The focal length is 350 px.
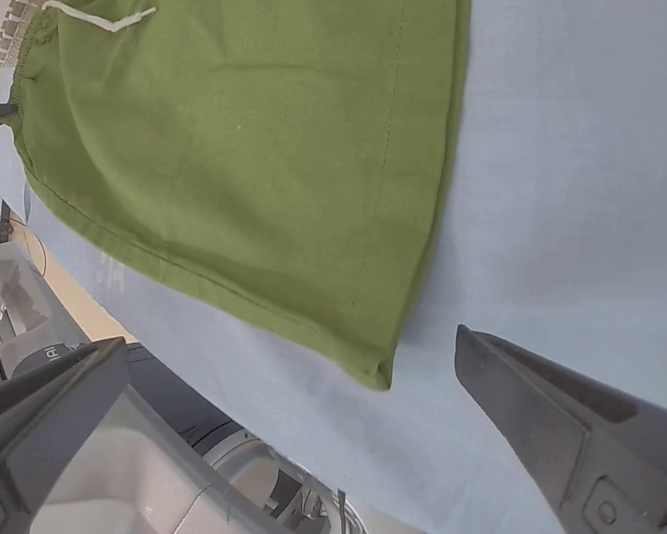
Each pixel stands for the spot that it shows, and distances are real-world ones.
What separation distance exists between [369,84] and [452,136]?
0.038 m

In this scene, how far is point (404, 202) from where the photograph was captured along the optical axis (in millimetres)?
119

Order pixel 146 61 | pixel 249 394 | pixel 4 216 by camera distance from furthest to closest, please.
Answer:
1. pixel 4 216
2. pixel 146 61
3. pixel 249 394

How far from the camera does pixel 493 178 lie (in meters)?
0.106

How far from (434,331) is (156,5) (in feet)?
0.887

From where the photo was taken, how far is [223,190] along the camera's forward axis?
163mm

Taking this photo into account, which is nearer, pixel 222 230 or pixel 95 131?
pixel 222 230

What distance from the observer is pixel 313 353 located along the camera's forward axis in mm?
151

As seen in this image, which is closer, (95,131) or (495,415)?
(495,415)

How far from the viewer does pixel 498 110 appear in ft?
0.334

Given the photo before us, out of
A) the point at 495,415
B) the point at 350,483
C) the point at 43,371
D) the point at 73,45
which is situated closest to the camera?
the point at 43,371

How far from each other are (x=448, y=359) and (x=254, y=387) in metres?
0.095

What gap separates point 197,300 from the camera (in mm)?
173

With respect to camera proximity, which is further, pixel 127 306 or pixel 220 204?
pixel 127 306

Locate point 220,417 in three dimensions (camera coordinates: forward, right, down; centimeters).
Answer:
(29.8, -9.4, 13.5)

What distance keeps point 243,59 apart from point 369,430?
17.7cm

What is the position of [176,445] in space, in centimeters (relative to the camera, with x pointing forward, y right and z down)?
(20.4, -9.2, 11.5)

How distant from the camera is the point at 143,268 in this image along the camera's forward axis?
190 mm

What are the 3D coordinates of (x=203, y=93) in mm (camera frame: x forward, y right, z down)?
(168, -71, -93)

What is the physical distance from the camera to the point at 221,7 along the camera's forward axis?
0.157 metres

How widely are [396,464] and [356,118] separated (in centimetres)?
13.3

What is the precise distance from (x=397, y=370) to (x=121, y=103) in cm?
24.5

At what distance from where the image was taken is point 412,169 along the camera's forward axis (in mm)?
116
